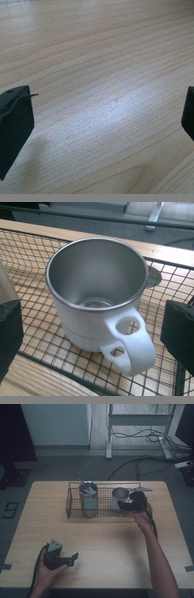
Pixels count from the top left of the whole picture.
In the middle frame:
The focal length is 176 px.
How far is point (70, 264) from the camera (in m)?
0.190
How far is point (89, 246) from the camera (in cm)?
18.1
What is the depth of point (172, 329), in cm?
8.6
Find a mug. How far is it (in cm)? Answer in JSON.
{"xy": [95, 295], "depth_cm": 23.8}
